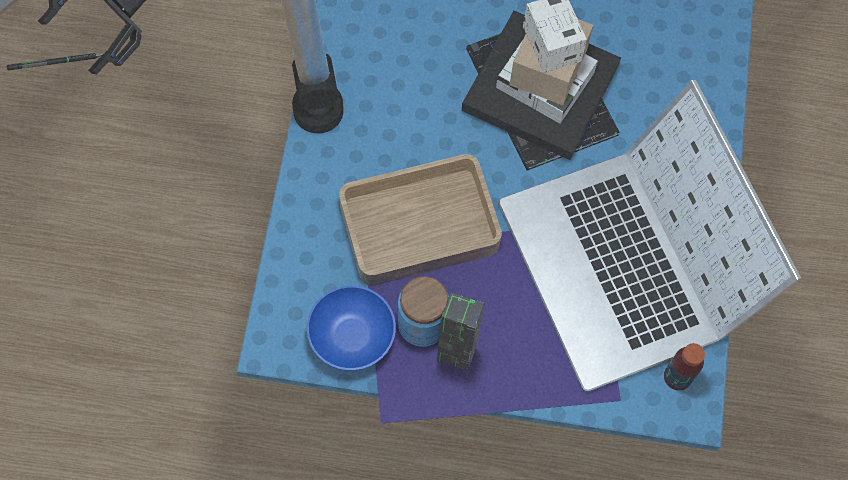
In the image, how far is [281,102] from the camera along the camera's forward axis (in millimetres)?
3169

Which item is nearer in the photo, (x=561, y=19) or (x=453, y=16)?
(x=561, y=19)

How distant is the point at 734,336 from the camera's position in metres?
2.979

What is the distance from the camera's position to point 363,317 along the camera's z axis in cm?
201.9

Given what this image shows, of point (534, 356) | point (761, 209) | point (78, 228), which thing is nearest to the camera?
point (761, 209)

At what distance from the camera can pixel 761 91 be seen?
126.35 inches

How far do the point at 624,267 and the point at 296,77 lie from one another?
57.1 cm

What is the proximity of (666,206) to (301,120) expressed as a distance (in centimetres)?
57.6

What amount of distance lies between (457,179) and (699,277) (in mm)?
398

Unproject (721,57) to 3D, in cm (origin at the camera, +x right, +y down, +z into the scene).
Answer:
(48.3, -29.6, 220.5)

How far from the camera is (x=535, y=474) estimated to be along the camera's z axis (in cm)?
285.4

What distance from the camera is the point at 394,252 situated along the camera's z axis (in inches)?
81.10

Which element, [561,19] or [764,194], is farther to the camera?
[764,194]

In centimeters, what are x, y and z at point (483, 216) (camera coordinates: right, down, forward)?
(9.1, -3.6, 208.6)

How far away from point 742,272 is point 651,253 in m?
0.165

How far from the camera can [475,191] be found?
2101mm

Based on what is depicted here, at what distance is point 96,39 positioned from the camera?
3220mm
